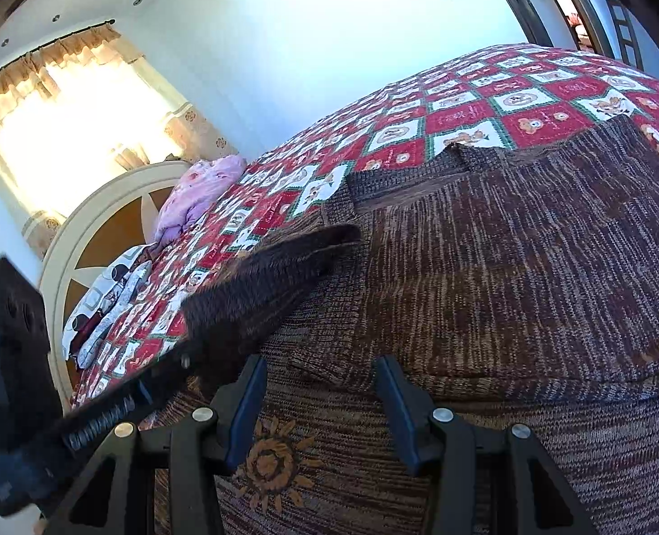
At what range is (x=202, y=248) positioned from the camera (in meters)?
0.542

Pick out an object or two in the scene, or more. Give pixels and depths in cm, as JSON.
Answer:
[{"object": "cream headboard", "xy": [91, 231], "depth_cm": 95.9}, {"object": "orange sunflower motif", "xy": [272, 464], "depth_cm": 9.5}]

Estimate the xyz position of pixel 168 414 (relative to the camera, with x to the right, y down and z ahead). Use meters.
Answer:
(-0.124, 0.112, 0.166)

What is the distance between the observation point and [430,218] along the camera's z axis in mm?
157

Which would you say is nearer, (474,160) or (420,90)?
(474,160)

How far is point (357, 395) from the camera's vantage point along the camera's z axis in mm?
103

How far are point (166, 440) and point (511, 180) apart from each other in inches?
7.91

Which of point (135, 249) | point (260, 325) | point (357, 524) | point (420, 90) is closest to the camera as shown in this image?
point (357, 524)

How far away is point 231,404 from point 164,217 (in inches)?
50.44

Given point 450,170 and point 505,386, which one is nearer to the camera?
point 505,386

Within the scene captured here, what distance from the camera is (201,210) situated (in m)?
1.028

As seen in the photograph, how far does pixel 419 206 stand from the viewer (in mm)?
173

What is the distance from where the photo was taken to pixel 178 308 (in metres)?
0.369

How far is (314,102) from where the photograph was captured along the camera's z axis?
5.965 feet

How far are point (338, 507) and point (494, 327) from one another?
3.41 inches

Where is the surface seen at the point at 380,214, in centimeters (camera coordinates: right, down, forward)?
(3.6, -3.8, 19.4)

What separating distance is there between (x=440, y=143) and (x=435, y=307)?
7.68 inches

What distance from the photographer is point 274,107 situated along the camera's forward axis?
6.263ft
